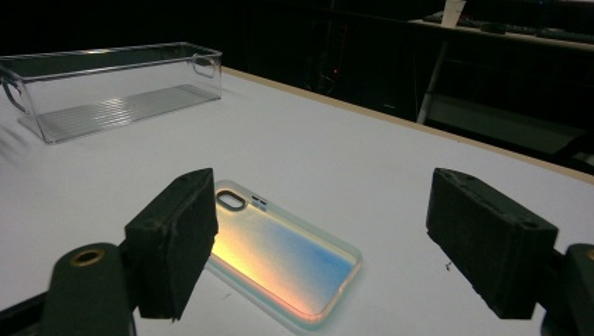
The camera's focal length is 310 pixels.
In camera coordinates, the spot at (108,164) has a depth of 0.31 m.
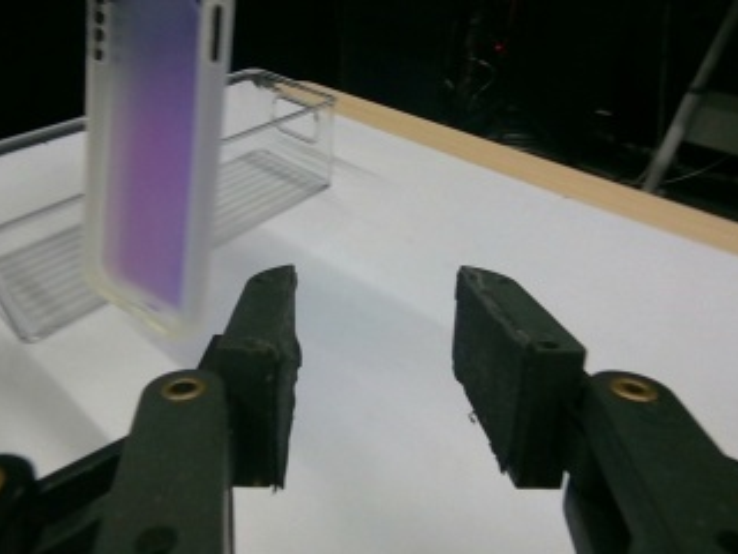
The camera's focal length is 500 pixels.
In camera coordinates, the spot at (570,144) has a depth of 1.85 m.
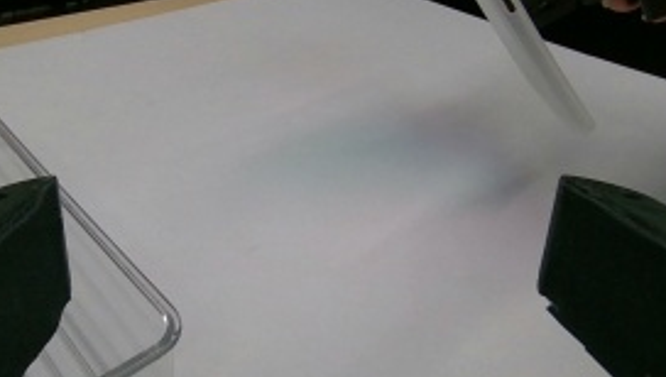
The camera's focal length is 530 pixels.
In camera coordinates, the phone case seen at (512,18) has a depth of 0.29 m.
